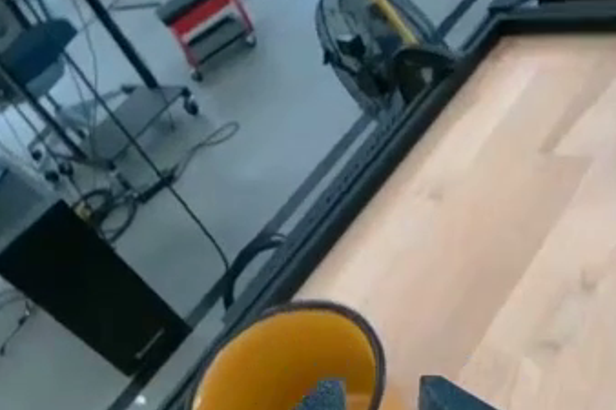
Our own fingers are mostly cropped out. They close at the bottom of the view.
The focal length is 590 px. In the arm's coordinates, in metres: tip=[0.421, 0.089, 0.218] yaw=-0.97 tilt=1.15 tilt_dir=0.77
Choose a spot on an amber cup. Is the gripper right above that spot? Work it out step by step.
Amber cup: at (263, 387)
Spot straight below the gripper: below the picture
Offset right in the picture ≈ -0.109 m
Offset up in the picture ≈ 0.136 m
Picture right, in the arm's axes = (cos(yaw), sin(yaw)) = (cos(-0.97), sin(-0.97)) = (0.565, -0.825)
Picture up, in the arm's axes = (-sin(yaw), cos(yaw)) = (0.825, 0.565)
Move = offset right · picture right + offset up · picture up = -0.109 · (0.565, -0.825) + 0.136 · (0.825, 0.565) = (0.051, 0.167) m
New position = tip + move = (0.421, 0.089) + (0.051, 0.167) = (0.472, 0.256) m
Distance to move = √(0.051² + 0.167²) = 0.175 m
Lined up (within 0.02 m)? 0.175 ≥ 0.02, so no
